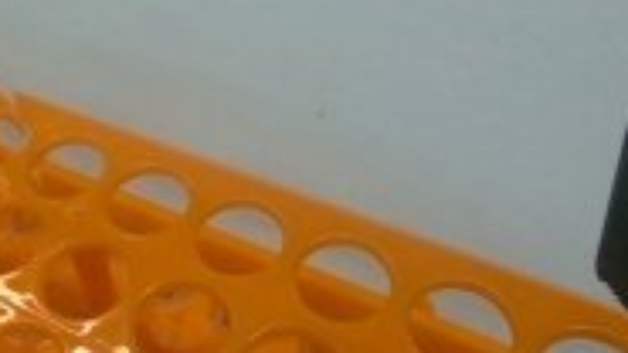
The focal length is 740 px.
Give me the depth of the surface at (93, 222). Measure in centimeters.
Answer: That's 15 cm.
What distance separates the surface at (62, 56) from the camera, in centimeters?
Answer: That's 26 cm.
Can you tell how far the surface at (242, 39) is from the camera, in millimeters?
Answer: 270 mm.
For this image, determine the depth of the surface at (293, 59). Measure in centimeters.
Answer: About 26 cm.
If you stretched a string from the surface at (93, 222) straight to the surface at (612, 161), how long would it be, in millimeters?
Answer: That's roughly 153 mm.
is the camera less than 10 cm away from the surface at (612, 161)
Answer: no
